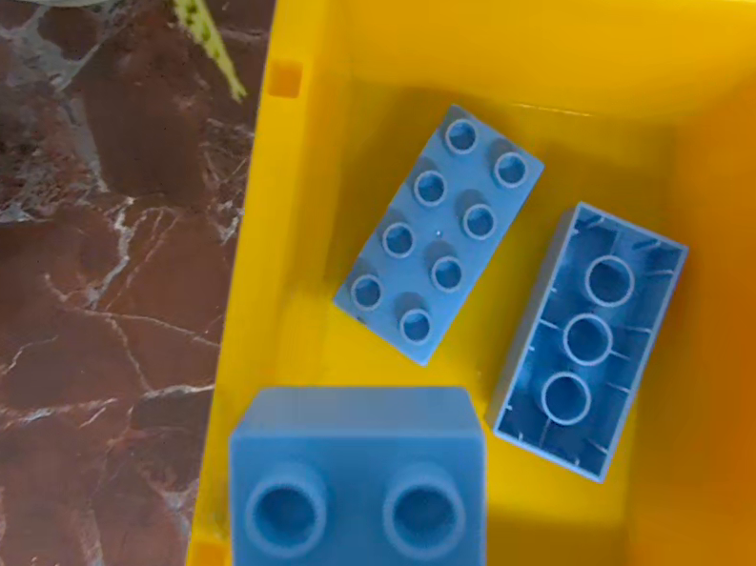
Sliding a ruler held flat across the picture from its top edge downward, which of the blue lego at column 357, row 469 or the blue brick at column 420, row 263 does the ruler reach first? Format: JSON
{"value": "the blue brick"}
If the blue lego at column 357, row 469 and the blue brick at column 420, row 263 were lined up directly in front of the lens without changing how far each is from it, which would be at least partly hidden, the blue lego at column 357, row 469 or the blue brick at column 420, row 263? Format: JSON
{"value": "the blue brick"}
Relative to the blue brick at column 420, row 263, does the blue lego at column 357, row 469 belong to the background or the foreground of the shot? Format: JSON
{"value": "the foreground"}
